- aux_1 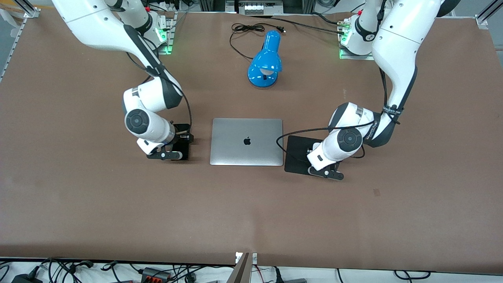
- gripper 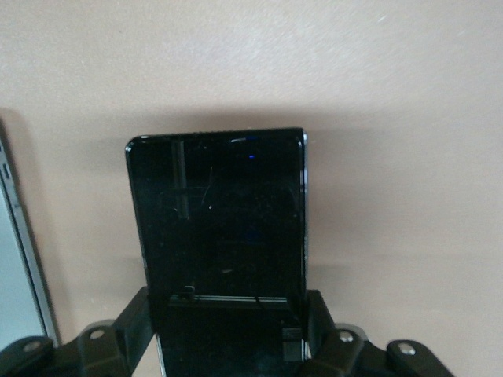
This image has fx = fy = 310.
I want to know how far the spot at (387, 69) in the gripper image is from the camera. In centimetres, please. 14.0 cm
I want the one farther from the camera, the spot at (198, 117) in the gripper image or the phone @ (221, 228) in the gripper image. The spot at (198, 117) in the gripper image
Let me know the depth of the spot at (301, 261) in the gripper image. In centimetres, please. 12.7 cm
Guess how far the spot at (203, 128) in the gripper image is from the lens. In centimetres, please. 15.4 cm
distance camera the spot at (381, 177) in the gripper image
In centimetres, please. 15.5 cm
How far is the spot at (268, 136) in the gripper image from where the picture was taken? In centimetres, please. 11.3 cm
